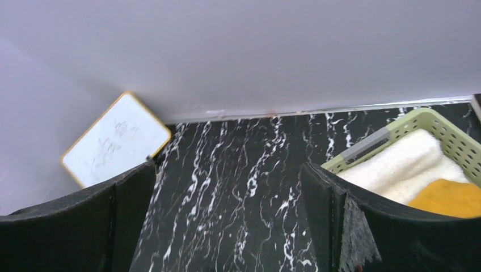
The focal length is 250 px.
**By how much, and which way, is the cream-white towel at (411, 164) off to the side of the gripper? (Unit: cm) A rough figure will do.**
Something like 27 centimeters to the right.

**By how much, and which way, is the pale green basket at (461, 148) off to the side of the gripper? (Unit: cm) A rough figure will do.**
Something like 32 centimeters to the right.

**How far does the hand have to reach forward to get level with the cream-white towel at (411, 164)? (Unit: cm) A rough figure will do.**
About 12 centimeters, forward only.

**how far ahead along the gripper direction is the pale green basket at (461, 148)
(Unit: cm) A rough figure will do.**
Something like 12 centimeters.

